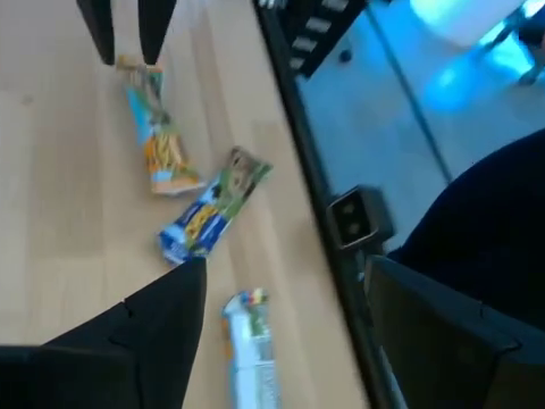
Next: the spot at pixel (537,106) or the spot at pixel (288,344), which is closer to the camera?
(a) the spot at pixel (288,344)
(b) the spot at pixel (537,106)
a
How do the spot at pixel (241,177) and the spot at pixel (439,165) compare, which is closer to the camera?
(a) the spot at pixel (241,177)
(b) the spot at pixel (439,165)
a
What distance is the spot at pixel (209,167) from the camera at?
(a) 15 cm
(b) 47 cm
(c) 22 cm
(d) 32 cm
d
How far is it from the spot at pixel (324,278) over to the spot at pixel (209,167)?
(a) 47 cm
(b) 14 cm
(c) 26 cm
b
